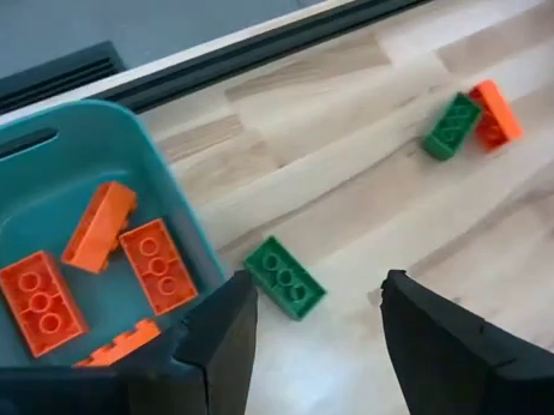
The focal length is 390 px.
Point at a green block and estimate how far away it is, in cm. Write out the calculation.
Pixel: (284, 277)
Endpoints: (255, 249), (311, 309)
Size in pixels = √((311 - 255)² + (309 - 249)²) = 82 px
Real size ≈ 6.3 cm
Depth = focal length · real size / size in pixels = 390 · 6.3 / 82 = 30.0 cm
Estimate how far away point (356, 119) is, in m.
0.370
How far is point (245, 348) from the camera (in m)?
0.087
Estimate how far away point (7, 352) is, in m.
0.241
